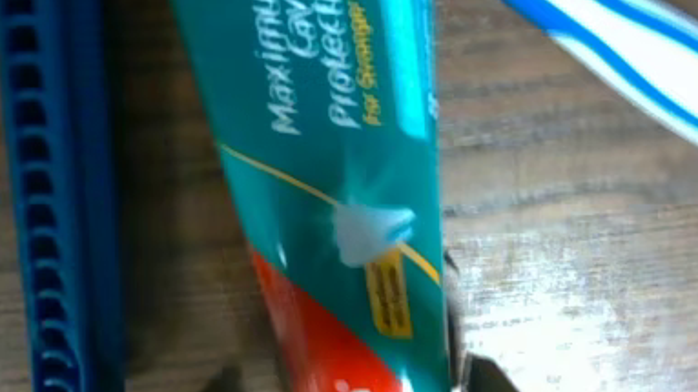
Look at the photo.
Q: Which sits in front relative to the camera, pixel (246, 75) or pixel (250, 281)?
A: Pixel (246, 75).
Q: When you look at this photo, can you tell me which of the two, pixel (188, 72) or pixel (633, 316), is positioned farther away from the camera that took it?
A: Pixel (633, 316).
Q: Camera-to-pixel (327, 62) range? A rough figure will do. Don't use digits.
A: Three inches.
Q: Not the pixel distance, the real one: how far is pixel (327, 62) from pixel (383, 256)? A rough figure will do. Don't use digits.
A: One inch.
